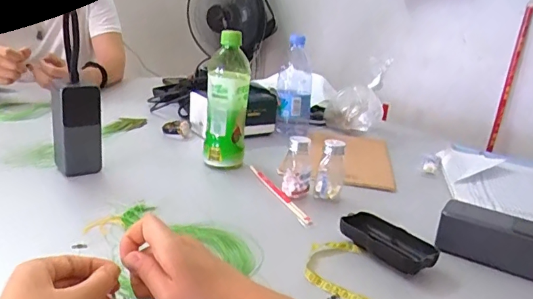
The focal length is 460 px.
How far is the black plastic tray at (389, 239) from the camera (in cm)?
51.7
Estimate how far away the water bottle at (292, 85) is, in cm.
90.0
